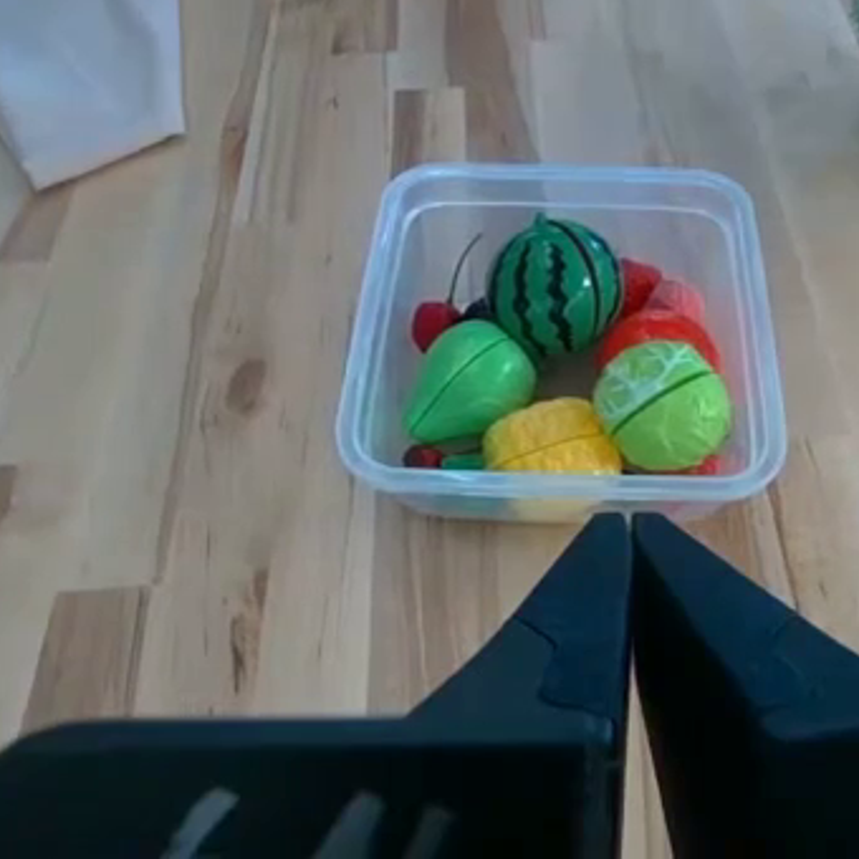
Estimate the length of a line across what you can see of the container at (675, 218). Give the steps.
True size ≈ 17.6 cm
Opposite edges: (352, 343), (774, 343)
Size in the image = 774 − 352 = 422 px
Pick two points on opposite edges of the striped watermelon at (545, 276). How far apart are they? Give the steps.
True size ≈ 6.0 cm
Opposite edges: (510, 241), (602, 333)
Size in the image = √((602 − 510)² + (333 − 241)²) = 130 px
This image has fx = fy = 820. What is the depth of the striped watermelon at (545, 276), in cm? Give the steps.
Depth = focal length × true size / size in the image = 820 × 6.0 / 130 = 37.8 cm
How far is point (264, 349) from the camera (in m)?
0.408
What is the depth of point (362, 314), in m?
0.343
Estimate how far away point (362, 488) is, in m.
0.367
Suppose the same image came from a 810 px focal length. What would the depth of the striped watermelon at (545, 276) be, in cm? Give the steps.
Depth = focal length × true size / size in the image = 810 × 6.0 / 130 = 37.4 cm
